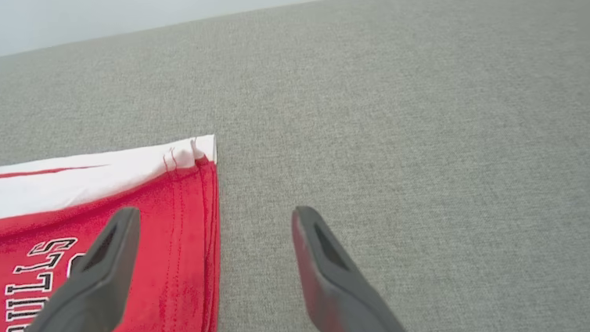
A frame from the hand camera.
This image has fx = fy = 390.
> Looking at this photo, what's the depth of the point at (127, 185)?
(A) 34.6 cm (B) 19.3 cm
(B) 19.3 cm
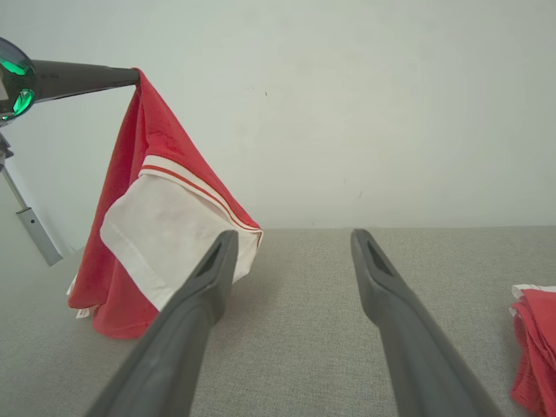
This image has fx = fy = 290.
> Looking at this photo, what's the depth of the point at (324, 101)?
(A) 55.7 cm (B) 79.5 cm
(A) 55.7 cm
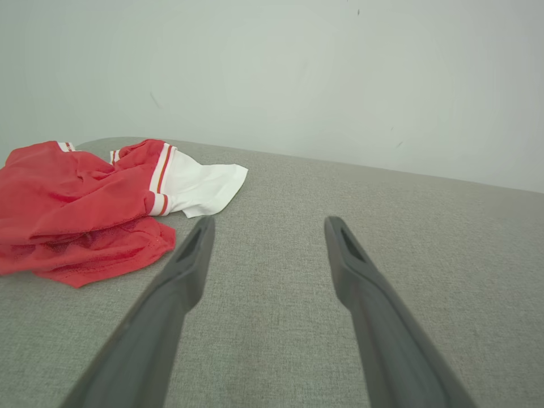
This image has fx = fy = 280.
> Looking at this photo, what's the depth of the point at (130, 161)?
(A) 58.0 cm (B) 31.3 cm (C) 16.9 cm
(B) 31.3 cm
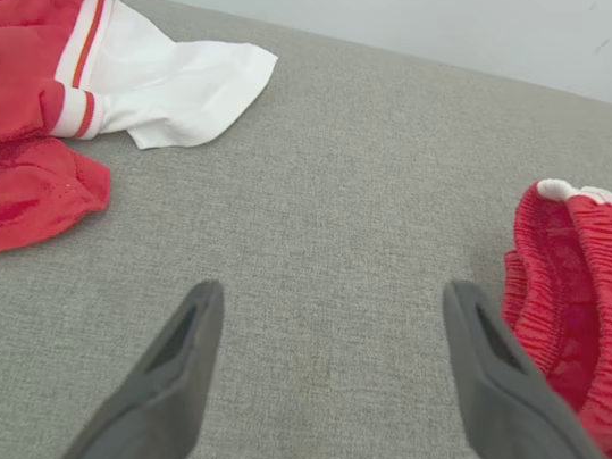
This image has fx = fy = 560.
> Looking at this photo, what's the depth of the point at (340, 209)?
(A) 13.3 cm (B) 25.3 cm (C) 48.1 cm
(B) 25.3 cm
